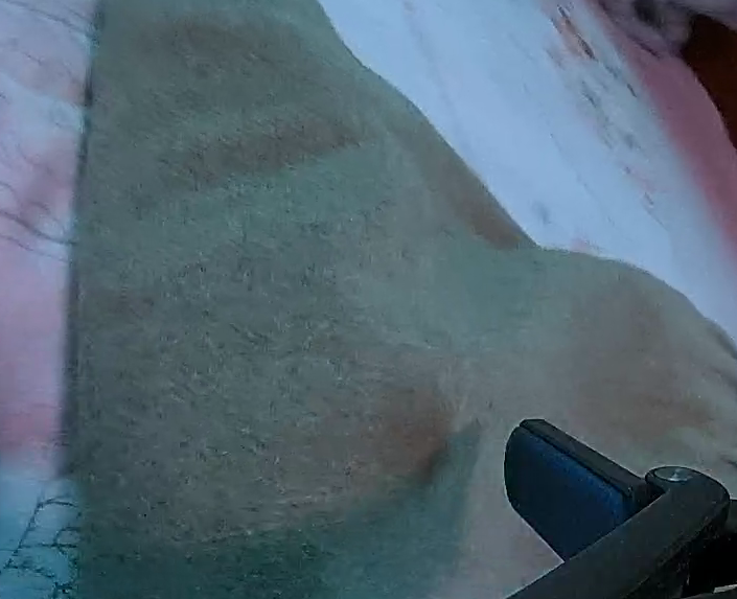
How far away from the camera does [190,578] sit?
0.127 metres

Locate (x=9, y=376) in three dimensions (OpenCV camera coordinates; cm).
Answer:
(-6.6, 1.5, 13.4)

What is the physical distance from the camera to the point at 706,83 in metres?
1.241

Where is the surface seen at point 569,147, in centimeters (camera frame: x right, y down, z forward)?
(13.9, -10.1, 51.7)

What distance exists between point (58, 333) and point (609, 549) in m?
0.109

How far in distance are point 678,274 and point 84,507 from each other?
572 millimetres

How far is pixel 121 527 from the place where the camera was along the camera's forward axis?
127 mm

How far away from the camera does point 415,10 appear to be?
1.364 ft

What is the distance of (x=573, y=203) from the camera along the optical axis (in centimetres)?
46.3

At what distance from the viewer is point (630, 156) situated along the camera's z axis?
67.0 cm

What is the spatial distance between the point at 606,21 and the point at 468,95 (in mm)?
688

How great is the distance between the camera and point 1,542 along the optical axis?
0.383 feet

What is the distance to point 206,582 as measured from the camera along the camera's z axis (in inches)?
5.03

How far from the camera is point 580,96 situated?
62.5 cm

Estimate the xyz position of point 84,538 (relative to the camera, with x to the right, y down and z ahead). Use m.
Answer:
(-0.048, 0.042, 0.125)
